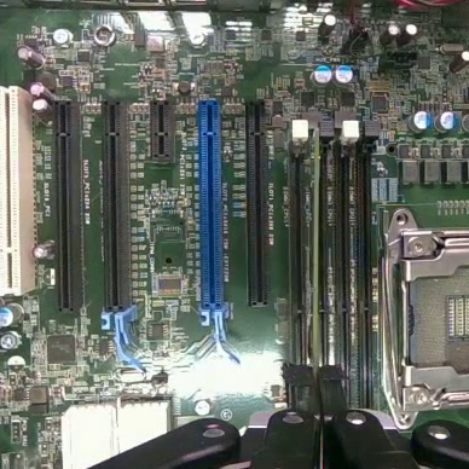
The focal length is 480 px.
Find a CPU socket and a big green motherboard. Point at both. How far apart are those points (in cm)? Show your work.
CPU socket: at (463, 334), depth ≈ 22.5 cm
Big green motherboard: at (384, 201), depth ≈ 22.3 cm
Difference across the image ≈ 7.4 cm
Depth difference = 22.5 - 22.3 = 0.2 cm
Straight-line distance = sqrt(difference across the image^2 + depth difference^2) = sqrt(7.4^2 + 0.2^2) = 7.4 cm
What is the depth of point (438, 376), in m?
0.221
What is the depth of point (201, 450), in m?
0.085
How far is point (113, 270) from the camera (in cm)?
20.9
